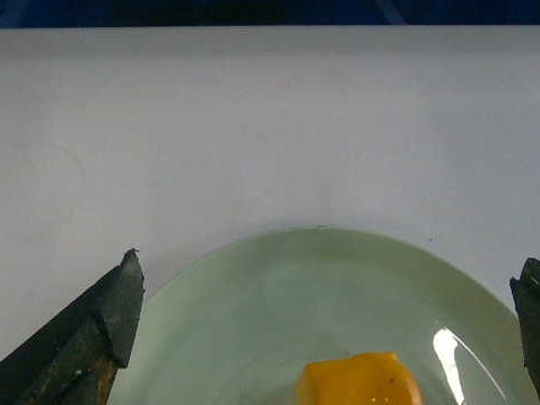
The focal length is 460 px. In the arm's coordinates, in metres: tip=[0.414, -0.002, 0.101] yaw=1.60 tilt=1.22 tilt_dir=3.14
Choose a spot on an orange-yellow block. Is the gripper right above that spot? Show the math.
Orange-yellow block: pixel (362, 396)
Where the gripper would land: (303, 360)
Offset right in the picture ≈ 0.015 m
Offset up in the picture ≈ -0.012 m
Picture right, in the arm's axes = (cos(yaw), sin(yaw)) = (cos(1.60), sin(1.60)) = (-0.029, 1.000)
Picture up, in the arm's axes = (-sin(yaw), cos(yaw)) = (-1.000, -0.029)
Move = offset right × picture right + offset up × picture up = 0.015 × (-0.029, 1.000) + (-0.012) × (-1.000, -0.029) = (0.012, 0.015) m
New position = tip + move = (0.414, -0.002) + (0.012, 0.015) = (0.426, 0.013) m
Length of the move = √(0.012² + 0.015²) = 0.019 m
Lined up (within 0.02 m)? 0.019 < 0.02, so yes
